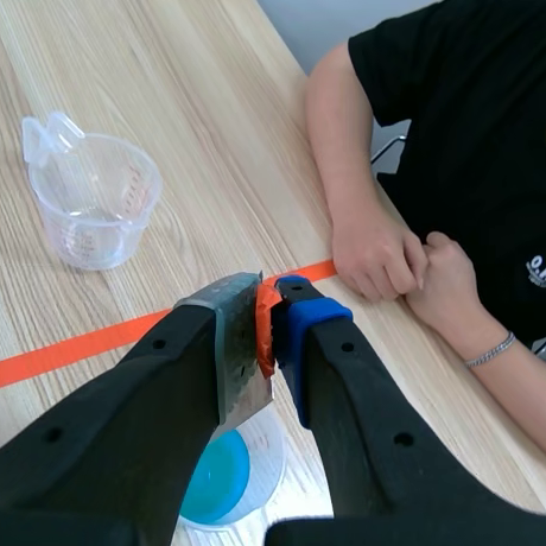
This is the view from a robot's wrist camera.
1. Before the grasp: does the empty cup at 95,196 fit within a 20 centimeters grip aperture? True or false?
true
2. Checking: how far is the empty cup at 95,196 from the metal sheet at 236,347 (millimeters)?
368 millimeters
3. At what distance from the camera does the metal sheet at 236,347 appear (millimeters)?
113 millimeters
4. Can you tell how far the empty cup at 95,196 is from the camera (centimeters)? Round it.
42 centimeters
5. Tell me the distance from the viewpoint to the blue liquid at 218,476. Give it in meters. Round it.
0.35 meters
